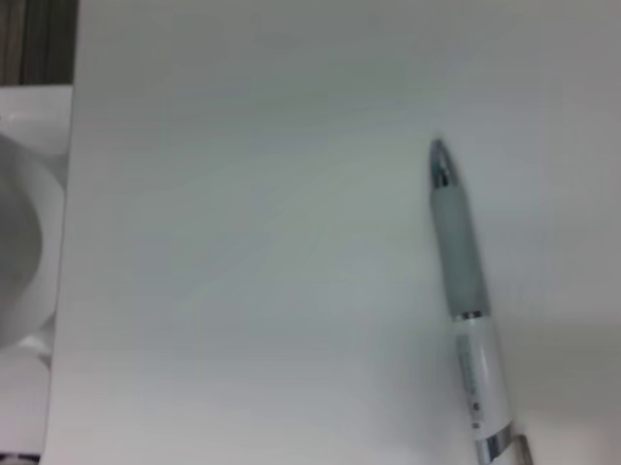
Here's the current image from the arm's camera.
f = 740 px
Input: Based on this photo, what's the distance between pixel column 173, row 120 and the grey-and-white pen @ column 469, row 299? (Unit: inches) Roughly is fine. Digits only.
Output: 5
Input: Work out how far the grey-and-white pen @ column 469, row 299 is from the camera's viewpoint. (Unit: inches) Roughly is fine. Digits only.
Output: 9
Input: Along the viewing direction, how far away is pixel column 54, row 162? (Unit: inches) Roughly is fine. Digits only.
Output: 32
